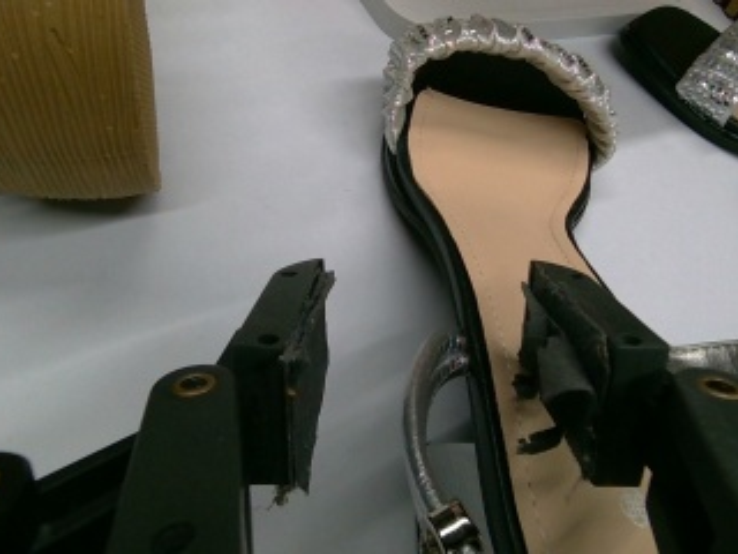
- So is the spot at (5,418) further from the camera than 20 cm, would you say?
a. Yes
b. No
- b.
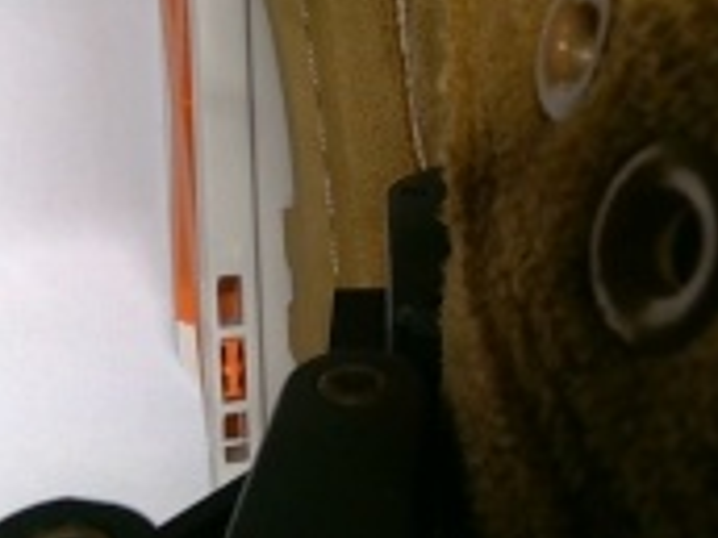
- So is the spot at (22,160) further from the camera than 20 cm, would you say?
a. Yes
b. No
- a.
